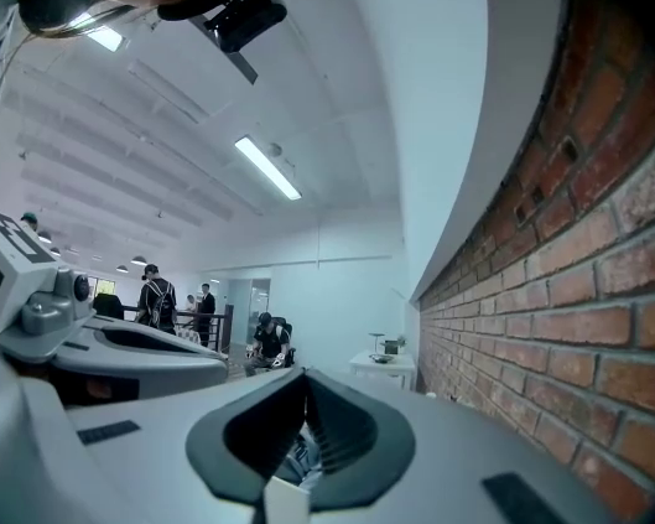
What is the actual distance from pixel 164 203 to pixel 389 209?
14.889 feet

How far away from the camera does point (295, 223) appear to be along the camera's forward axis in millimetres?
3642

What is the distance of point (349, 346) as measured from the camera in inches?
105.91

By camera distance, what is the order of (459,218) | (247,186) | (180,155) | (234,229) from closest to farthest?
(459,218) < (180,155) < (247,186) < (234,229)

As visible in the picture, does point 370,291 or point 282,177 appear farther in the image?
point 370,291

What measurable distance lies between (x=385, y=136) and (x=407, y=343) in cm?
263.4

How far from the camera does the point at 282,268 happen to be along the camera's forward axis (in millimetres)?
3476

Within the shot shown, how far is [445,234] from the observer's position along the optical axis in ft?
1.851

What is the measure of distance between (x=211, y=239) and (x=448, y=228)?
17.024 ft

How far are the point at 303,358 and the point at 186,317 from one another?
99.32 inches

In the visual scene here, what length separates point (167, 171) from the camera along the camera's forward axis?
96.78 inches

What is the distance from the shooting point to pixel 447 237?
58.0 cm

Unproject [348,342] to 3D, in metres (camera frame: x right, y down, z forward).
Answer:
(0.339, 1.232, 2.713)

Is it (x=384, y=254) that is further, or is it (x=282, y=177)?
(x=384, y=254)

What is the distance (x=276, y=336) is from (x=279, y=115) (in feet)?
9.201

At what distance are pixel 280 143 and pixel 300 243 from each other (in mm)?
1784

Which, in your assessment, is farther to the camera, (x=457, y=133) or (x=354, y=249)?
(x=354, y=249)

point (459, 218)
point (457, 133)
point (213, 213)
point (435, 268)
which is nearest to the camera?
point (457, 133)

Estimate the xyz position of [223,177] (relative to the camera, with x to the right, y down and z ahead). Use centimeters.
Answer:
(-173.0, -147.1, 278.4)

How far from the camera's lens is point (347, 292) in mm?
2952

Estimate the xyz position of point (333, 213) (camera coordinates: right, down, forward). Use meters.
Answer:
(0.119, -0.894, 3.428)

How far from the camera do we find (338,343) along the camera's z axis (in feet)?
9.042

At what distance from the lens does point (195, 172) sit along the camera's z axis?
261.1cm
